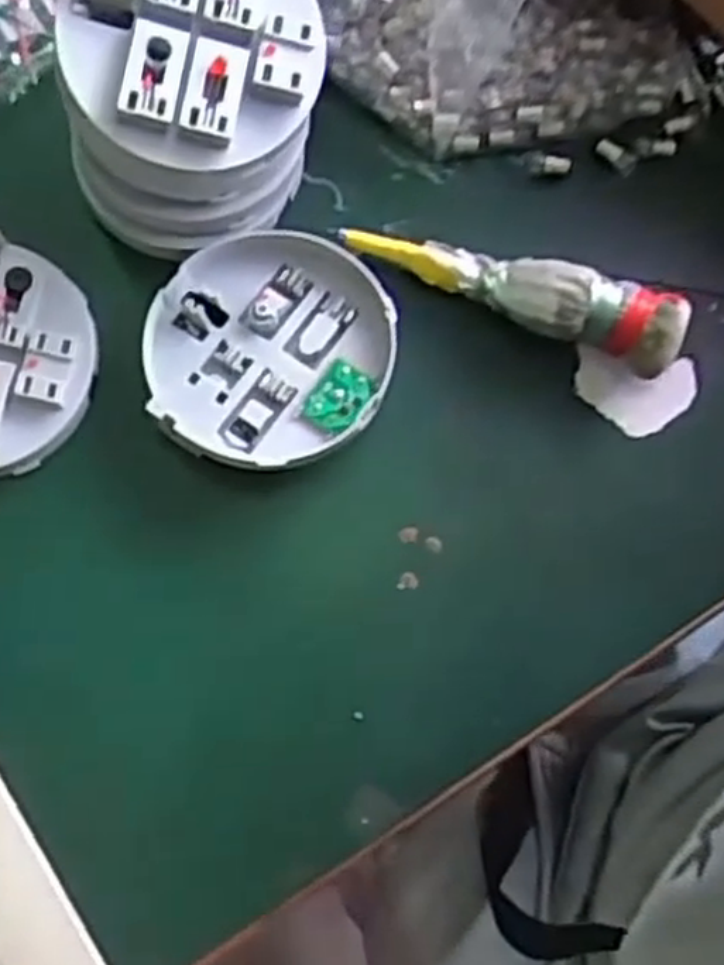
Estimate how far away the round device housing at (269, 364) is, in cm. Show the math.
Edge pixels: (141, 350), (397, 350)
Actual span parallel to the image plane ≈ 11.2 cm
Span in the image = 397 − 141 = 256 px
Focal length ≈ 1050 px
Distance = focal length × actual span ÷ span in the image = 1050 × 11.2 ÷ 256 = 45.9 cm
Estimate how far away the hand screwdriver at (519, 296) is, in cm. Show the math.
Edge pixels: (344, 228), (671, 364)
Actual span parallel to the image plane ≈ 15.5 cm
Span in the image = √((671 − 344)² + (364 − 228)²) = 354 px
Distance = focal length × actual span ÷ span in the image = 1050 × 15.5 ÷ 354 = 46.0 cm
